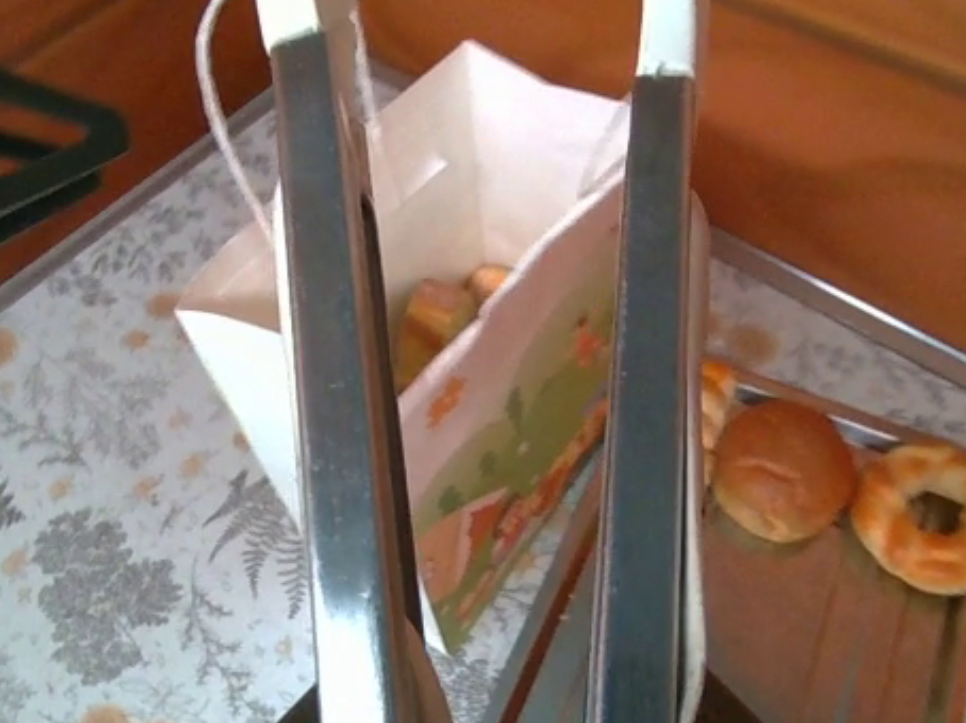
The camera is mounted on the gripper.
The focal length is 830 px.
- true width of the brown roll seen at (781, 458): 3.5 in.
- the brown roll seen at (781, 458) camera range: 20.9 in.
- the bag z distance from camera: 17.8 in.
- the bag seen at (488, 154) to the shiny tray seen at (854, 664) straight line: 14.8 in.
